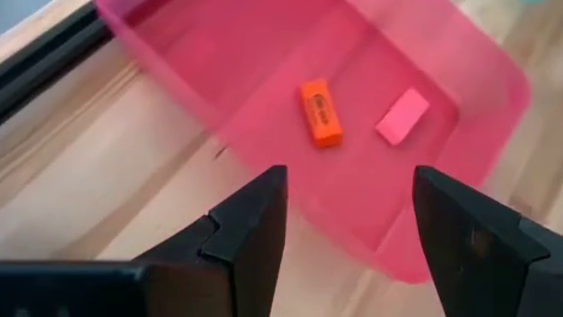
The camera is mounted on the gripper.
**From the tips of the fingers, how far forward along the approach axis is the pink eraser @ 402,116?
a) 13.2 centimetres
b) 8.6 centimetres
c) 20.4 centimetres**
c) 20.4 centimetres

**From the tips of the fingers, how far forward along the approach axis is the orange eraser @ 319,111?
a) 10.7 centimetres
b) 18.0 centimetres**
b) 18.0 centimetres

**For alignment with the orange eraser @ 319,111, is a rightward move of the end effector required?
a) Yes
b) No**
b) No

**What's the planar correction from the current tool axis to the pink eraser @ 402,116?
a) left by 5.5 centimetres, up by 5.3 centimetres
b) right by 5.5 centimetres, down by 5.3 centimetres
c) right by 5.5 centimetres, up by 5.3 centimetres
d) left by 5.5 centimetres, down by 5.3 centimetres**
b) right by 5.5 centimetres, down by 5.3 centimetres

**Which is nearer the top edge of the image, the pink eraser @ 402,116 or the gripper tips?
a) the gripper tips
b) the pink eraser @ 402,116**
b) the pink eraser @ 402,116

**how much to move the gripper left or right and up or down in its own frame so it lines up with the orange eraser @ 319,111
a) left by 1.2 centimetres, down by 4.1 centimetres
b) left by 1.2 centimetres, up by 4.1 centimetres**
a) left by 1.2 centimetres, down by 4.1 centimetres

